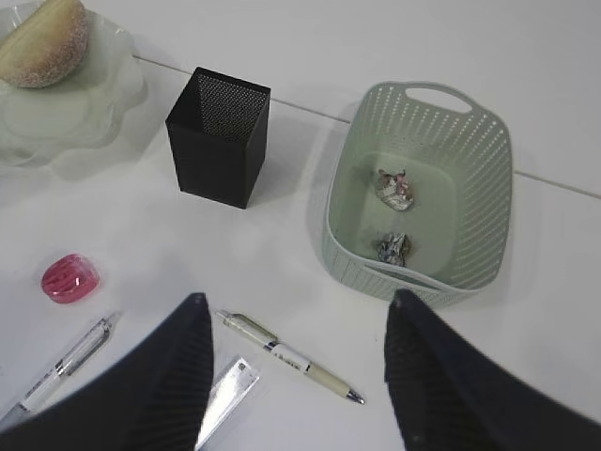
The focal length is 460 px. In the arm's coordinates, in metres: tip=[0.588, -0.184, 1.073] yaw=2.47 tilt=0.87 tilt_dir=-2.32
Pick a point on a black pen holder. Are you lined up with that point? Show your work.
Black pen holder: pixel (218, 117)
Going straight down, the gripper lands at: (258, 389)
Error right in the picture: about -0.049 m
Error up in the picture: about 0.259 m
Picture right, in the arm's axes = (cos(yaw), sin(yaw)) = (cos(2.47), sin(2.47)) = (-0.783, 0.622)
Picture up, in the arm's axes = (-sin(yaw), cos(yaw)) = (-0.622, -0.783)
Move = error right * picture right + error up * picture up = -0.049 * (-0.783, 0.622) + 0.259 * (-0.622, -0.783) = (-0.123, -0.233) m
Goal = tip + move = (0.588, -0.184) + (-0.123, -0.233) = (0.465, -0.417) m
Length of the move = sqrt((-0.123)^2 + (-0.233)^2) = 0.263 m
Lined up (within 0.02 m)? 0.263 >= 0.02, so no
